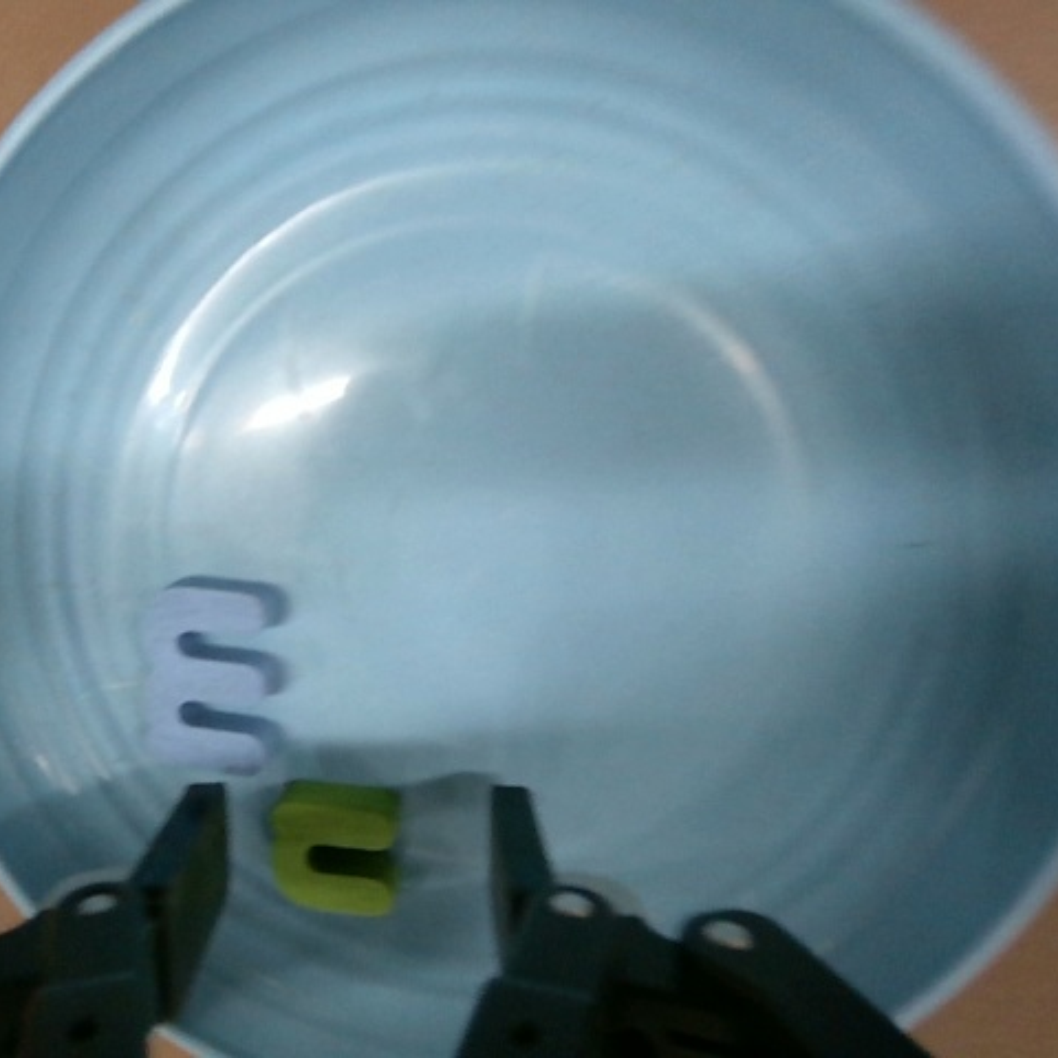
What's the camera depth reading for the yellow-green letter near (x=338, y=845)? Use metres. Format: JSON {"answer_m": 0.167}
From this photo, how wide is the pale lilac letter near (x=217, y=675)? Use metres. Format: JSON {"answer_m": 0.026}
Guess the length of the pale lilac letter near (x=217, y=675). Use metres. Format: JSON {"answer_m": 0.037}
